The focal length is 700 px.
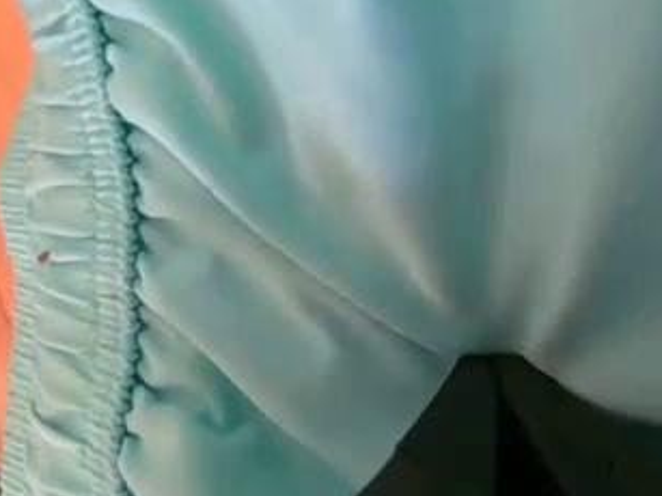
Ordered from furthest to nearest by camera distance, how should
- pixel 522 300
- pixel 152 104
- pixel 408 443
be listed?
pixel 152 104
pixel 522 300
pixel 408 443

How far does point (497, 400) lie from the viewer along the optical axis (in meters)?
0.084

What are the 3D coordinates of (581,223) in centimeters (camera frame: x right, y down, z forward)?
(3.3, -0.3, 9.0)

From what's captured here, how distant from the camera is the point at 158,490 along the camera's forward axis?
156 mm

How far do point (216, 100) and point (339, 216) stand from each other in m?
0.033

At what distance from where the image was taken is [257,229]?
129 mm

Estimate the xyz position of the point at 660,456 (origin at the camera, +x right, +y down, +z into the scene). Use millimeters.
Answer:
(46, 29, 92)

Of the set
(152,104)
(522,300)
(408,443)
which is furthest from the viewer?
(152,104)

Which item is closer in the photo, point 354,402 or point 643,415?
point 643,415

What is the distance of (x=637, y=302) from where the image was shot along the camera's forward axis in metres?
0.089

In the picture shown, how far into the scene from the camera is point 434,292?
109 mm

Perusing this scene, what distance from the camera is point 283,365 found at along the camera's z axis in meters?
0.132

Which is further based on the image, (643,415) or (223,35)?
(223,35)

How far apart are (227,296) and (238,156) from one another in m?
0.027

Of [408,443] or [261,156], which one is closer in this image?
[408,443]

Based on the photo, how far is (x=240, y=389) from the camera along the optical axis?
141mm

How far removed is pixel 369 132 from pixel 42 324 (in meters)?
0.104

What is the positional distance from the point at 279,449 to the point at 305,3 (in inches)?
3.26

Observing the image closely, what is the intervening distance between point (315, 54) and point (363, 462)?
7.1 cm

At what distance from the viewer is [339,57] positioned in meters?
0.108

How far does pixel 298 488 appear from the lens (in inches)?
5.49

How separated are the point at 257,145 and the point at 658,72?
6.8 cm

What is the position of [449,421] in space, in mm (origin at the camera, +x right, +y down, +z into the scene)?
(14, 20, 78)
